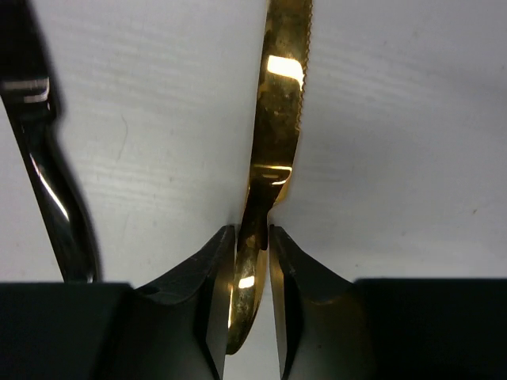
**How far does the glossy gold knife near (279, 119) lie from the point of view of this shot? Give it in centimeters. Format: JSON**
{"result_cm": 12.7}

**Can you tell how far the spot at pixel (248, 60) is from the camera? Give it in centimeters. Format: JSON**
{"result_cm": 11.9}

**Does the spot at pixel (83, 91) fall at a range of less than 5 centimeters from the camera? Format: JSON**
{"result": false}

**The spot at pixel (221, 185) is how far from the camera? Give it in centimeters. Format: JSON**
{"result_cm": 13.9}

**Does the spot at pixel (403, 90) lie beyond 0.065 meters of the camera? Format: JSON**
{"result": true}

